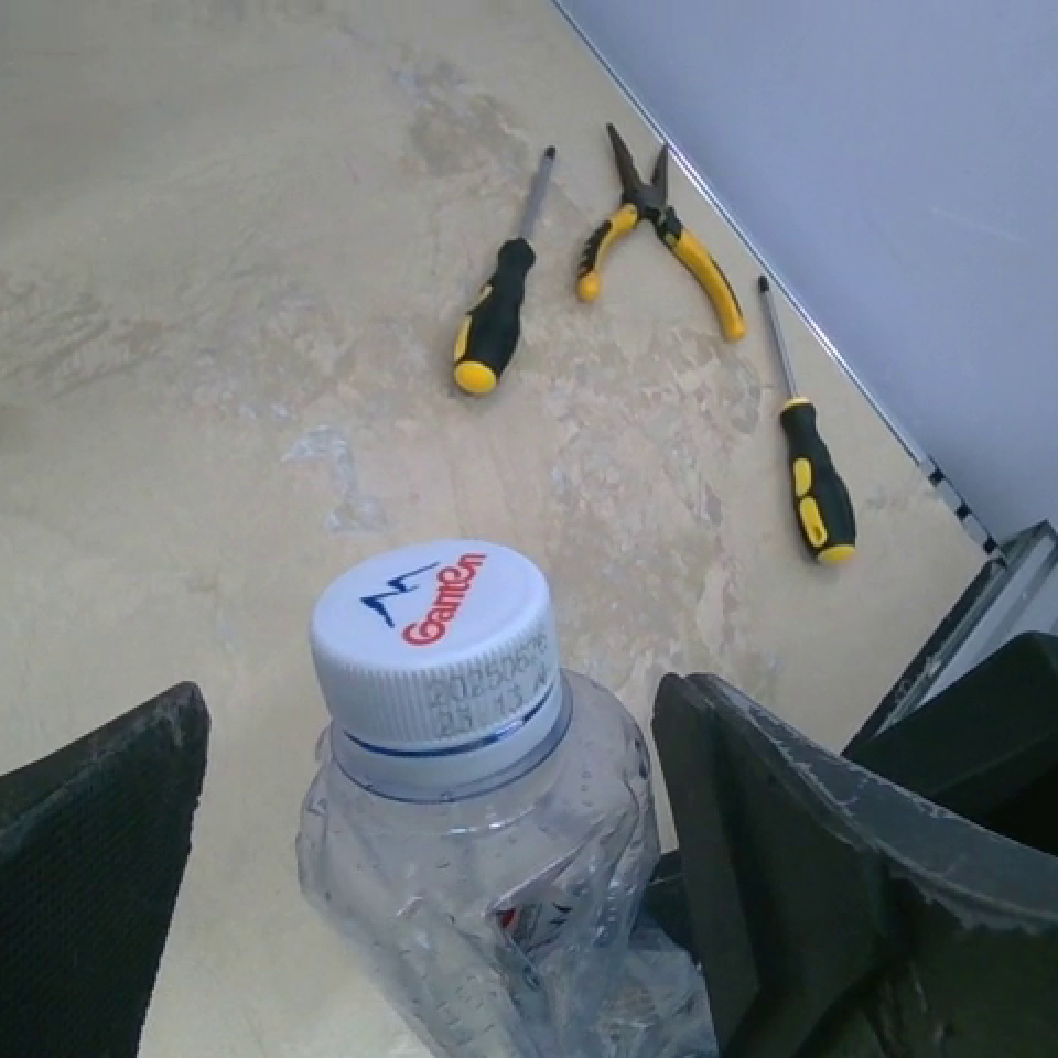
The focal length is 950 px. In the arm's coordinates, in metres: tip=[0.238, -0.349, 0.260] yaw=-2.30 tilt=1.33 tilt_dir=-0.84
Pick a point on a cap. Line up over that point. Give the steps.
Cap: pixel (428, 622)
Spot straight below the gripper: (448, 692)
Gap right in the image: about -0.013 m
Gap up in the image: about 0.001 m
Image right, in the arm's axes = (cos(yaw), sin(yaw)) = (cos(-2.30), sin(-2.30)) = (-0.666, -0.746)
Image up, in the arm's axes = (-sin(yaw), cos(yaw)) = (0.746, -0.666)
Move = gap right * image right + gap up * image up = -0.013 * (-0.666, -0.746) + 0.001 * (0.746, -0.666) = (0.009, 0.009) m
New position = tip + move = (0.238, -0.349) + (0.009, 0.009) = (0.247, -0.340) m
Distance to move = sqrt(0.009^2 + 0.009^2) = 0.013 m
Lined up already (within 0.02 m)? 0.013 < 0.02, so yes
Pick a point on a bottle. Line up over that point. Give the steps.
Bottle: pixel (474, 838)
Spot straight below the gripper: (448, 692)
Gap right in the image: about 0.001 m
Gap up in the image: about -0.023 m
Image right, in the arm's axes = (cos(yaw), sin(yaw)) = (cos(-2.30), sin(-2.30)) = (-0.666, -0.746)
Image up, in the arm's axes = (-sin(yaw), cos(yaw)) = (0.746, -0.666)
Move = gap right * image right + gap up * image up = 0.001 * (-0.666, -0.746) + (-0.023) * (0.746, -0.666) = (-0.018, 0.015) m
New position = tip + move = (0.238, -0.349) + (-0.018, 0.015) = (0.220, -0.334) m
Distance to move = sqrt((-0.018)^2 + 0.015^2) = 0.023 m
Lined up already (within 0.02 m)? 0.023 >= 0.02, so no
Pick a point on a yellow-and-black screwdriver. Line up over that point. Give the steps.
Yellow-and-black screwdriver: pixel (818, 490)
Spot straight below the gripper: (448, 692)
Gap right in the image: about 0.302 m
Gap up in the image: about 0.219 m
Image right, in the arm's axes = (cos(yaw), sin(yaw)) = (cos(-2.30), sin(-2.30)) = (-0.666, -0.746)
Image up, in the arm's axes = (-sin(yaw), cos(yaw)) = (0.746, -0.666)
Move = gap right * image right + gap up * image up = 0.302 * (-0.666, -0.746) + 0.219 * (0.746, -0.666) = (-0.038, -0.371) m
New position = tip + move = (0.238, -0.349) + (-0.038, -0.371) = (0.200, -0.720) m
Distance to move = sqrt((-0.038)^2 + (-0.371)^2) = 0.373 m
Lined up already (within 0.02 m)? 0.373 >= 0.02, so no
